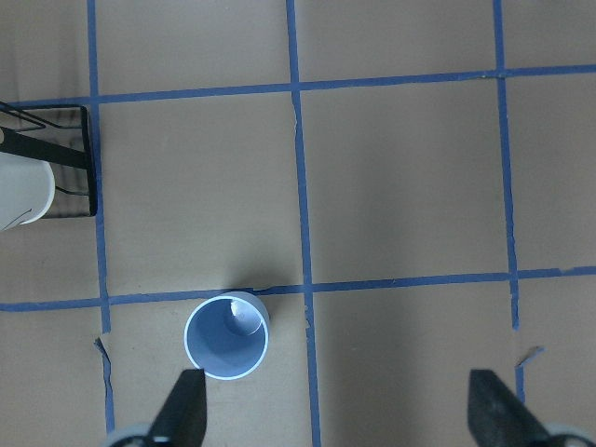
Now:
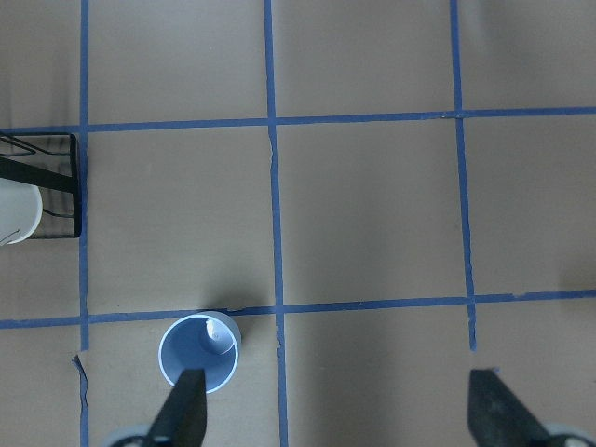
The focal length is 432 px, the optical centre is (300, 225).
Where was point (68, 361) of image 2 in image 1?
[90, 344]
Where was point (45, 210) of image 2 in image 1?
[58, 188]
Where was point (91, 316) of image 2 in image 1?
[112, 297]
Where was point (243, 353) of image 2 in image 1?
[271, 334]
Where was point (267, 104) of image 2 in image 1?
[290, 68]
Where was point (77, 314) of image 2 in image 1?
[97, 295]
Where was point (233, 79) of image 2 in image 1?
[252, 41]
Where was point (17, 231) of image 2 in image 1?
[29, 210]
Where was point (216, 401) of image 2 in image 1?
[245, 384]
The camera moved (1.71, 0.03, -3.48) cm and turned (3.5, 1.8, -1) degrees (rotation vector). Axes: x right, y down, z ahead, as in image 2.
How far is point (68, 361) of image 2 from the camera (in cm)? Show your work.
Same point in image 1: (90, 344)
Lens distortion: small
Corrected for the turn = (90, 344) rotated by (-3.5, -1.8, 1) degrees = (66, 371)
Shift in y = 371 - 361 = 10 px
Pixels from centre = 371 - 225 = 146 px
Depth = (focal length * move down - pixels from centre * move ahead) / shift = (432 * 0.03 - 146 * (-3.48)) / 10 = (12.96 - (-508.08)) / 10 = 521.04 / 10 = 52.1 cm
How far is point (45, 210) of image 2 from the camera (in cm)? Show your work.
Same point in image 1: (58, 188)
Lens distortion: small
Corrected for the turn = (58, 188) rotated by (-3.5, -1.8, 1) degrees = (41, 210)
Shift in x = 41 - 45 = -4 px, too small to triangulate
Depth: about 51.7 cm
